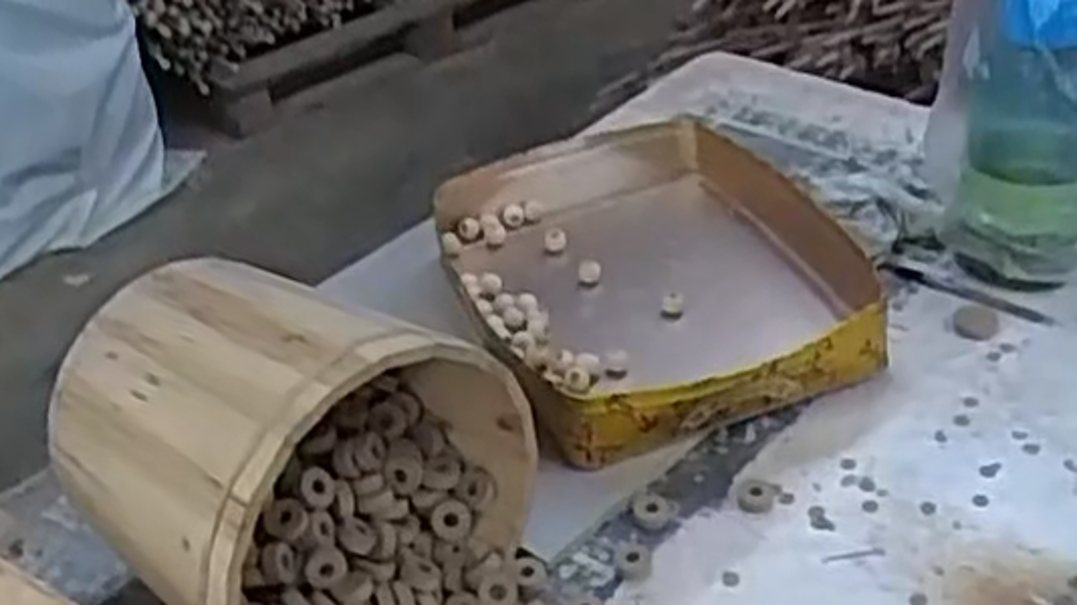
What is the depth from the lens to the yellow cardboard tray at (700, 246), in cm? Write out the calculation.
Edges: (483, 342), (845, 225)
Actual size across the view ≈ 31.7 cm
Size in the image = sqrt((845 - 483)^2 + (342 - 225)^2) = 380 px
Focal length ≈ 1280 px
Distance from the camera = focal length * actual size / size in the image = 1280 * 31.7 / 380 = 106.8 cm
